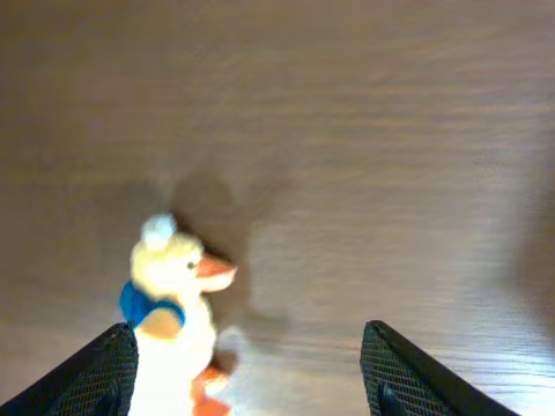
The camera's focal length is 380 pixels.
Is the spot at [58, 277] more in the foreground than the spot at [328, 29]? No.
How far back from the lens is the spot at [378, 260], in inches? 10.2 inches.
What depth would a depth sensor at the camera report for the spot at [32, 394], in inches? 2.3 inches.
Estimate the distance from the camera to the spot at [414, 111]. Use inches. 8.9 inches.
